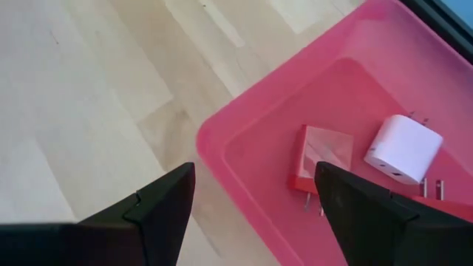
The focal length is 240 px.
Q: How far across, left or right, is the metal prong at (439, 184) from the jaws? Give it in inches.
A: 6.5 in right.
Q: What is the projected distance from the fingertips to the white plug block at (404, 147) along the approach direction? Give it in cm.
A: 8.0 cm.
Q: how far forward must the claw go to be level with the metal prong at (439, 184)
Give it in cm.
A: 8.1 cm.
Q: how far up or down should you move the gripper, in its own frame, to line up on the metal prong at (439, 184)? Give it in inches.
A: 2.3 in down.
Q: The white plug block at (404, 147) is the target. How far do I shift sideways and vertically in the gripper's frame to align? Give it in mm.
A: 126 mm right, then 23 mm down.
